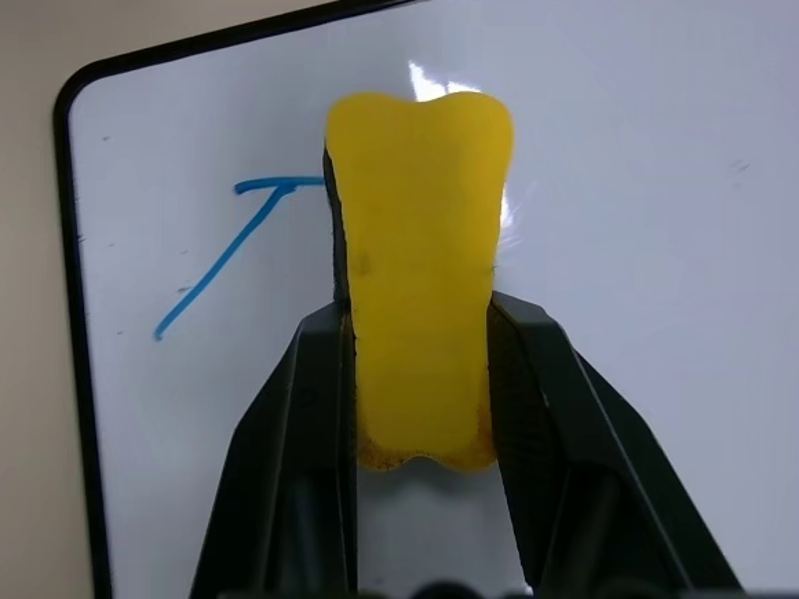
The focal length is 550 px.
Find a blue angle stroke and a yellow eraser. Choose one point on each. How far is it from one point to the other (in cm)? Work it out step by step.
Blue angle stroke: pixel (218, 260), depth ≈ 12.1 cm
Yellow eraser: pixel (418, 296), depth ≈ 9.2 cm
Difference in the image plane ≈ 4.2 cm
Depth difference = 12.1 − 9.2 = 2.9 cm
Distance = √(difference in the image plane² + depth difference²) = √(4.2² + 2.9²) = 5.1 cm
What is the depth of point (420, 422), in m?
0.09
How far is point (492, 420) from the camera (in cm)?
9.0
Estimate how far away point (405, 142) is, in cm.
9.4
